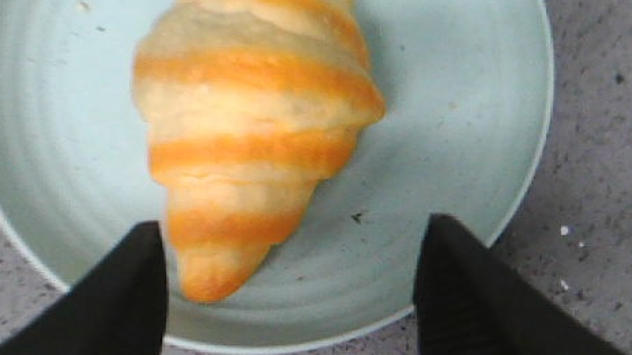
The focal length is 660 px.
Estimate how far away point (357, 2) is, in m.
0.271
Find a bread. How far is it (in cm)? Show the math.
Position in the image: (255, 93)
Opposite edges: (141, 113), (367, 49)
Size in pixels = sqrt((367 - 141)**2 + (113 - 49)**2) = 235 px
Real size ~ 8.1 cm
Depth = focal length * real size / size in pixels = 660 * 8.1 / 235 = 22.7 cm
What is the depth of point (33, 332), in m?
0.079
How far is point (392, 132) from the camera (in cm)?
25.4
